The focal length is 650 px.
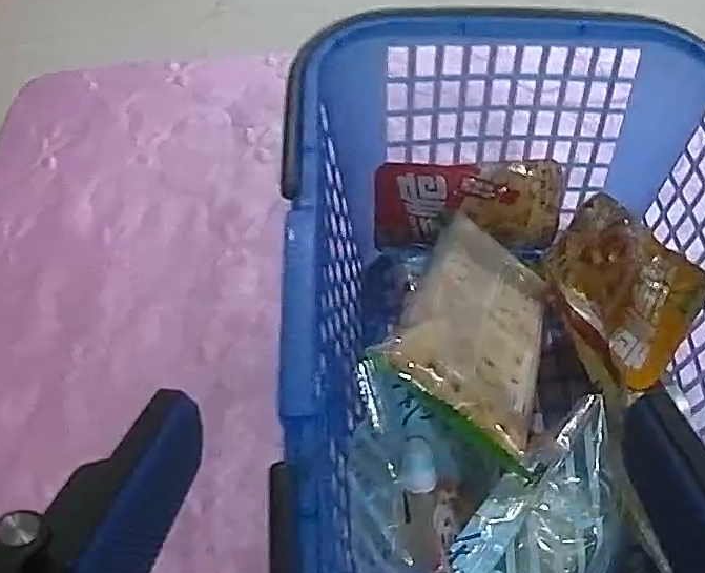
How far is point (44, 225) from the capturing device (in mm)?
340

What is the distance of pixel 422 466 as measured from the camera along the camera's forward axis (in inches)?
7.48

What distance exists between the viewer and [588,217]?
0.278 metres

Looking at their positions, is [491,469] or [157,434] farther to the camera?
[491,469]

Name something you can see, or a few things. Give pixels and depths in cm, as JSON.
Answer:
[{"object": "pink tablecloth", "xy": [105, 253], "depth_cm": 32.8}, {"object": "orange-yellow pouch", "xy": [630, 295], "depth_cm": 25.0}, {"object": "red packet", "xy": [420, 201], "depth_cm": 28.0}, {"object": "blue basket", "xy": [536, 64], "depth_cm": 23.8}]

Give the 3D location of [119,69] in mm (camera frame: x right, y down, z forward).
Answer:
(-166, -147, 413)

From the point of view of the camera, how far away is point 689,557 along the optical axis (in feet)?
0.274

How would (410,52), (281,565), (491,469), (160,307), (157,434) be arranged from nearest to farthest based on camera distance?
1. (157,434)
2. (281,565)
3. (491,469)
4. (410,52)
5. (160,307)

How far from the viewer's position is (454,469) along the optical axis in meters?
0.197

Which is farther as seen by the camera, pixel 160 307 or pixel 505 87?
pixel 160 307

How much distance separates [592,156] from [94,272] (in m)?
0.256

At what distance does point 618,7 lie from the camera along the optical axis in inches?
44.77

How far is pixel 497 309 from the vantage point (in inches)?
9.35

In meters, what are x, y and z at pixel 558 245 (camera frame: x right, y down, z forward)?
(0.093, -0.018, 0.280)

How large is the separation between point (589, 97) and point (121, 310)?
0.243m

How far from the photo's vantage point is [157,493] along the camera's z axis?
0.098 metres

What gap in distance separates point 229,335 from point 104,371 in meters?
0.064

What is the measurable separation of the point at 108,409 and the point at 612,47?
0.890ft
